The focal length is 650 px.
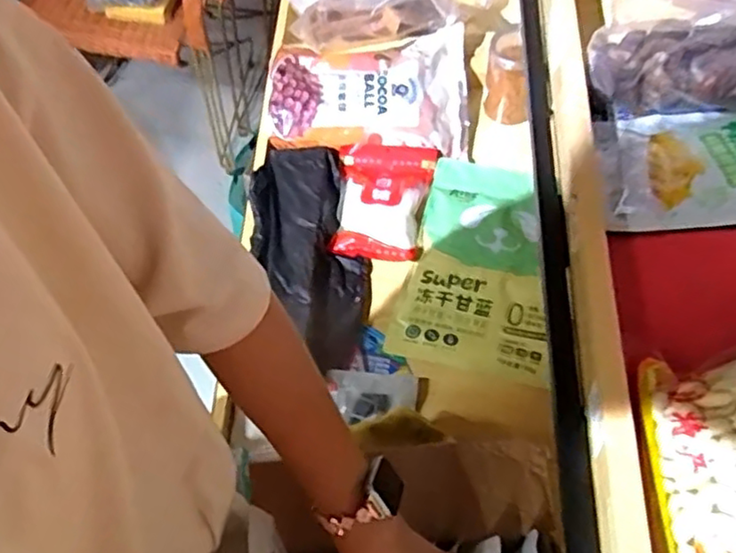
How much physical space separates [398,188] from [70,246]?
0.758m

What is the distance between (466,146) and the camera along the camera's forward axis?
1051 millimetres

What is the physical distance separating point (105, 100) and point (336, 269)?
63.1cm

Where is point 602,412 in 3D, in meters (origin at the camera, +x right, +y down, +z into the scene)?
(0.135, 0.080, 0.389)

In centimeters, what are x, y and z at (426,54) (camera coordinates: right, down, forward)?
(8.6, -34.0, 107.0)

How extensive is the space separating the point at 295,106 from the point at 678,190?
0.657 m

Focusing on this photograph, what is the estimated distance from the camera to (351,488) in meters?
0.439

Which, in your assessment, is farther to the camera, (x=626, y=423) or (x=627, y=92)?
(x=627, y=92)

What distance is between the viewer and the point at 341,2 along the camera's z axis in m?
1.126

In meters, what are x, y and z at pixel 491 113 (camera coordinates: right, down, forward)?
(0.191, -0.254, 1.095)

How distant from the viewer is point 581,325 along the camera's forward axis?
17.53 inches

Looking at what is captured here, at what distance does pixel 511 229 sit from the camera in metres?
0.968

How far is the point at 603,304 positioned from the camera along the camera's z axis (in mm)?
436

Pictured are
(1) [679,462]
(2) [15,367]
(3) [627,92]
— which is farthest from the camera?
(3) [627,92]

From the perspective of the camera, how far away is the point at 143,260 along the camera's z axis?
337mm

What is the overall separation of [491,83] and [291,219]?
1.265 feet

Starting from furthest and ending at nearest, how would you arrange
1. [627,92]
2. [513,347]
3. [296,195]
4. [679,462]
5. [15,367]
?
[296,195] > [513,347] > [627,92] > [679,462] > [15,367]

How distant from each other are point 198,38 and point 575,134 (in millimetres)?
1246

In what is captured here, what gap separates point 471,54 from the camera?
1113 mm

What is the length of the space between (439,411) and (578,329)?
42.1cm

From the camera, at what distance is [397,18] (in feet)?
3.697

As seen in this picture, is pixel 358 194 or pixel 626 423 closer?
pixel 626 423

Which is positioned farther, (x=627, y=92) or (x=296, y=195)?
(x=296, y=195)
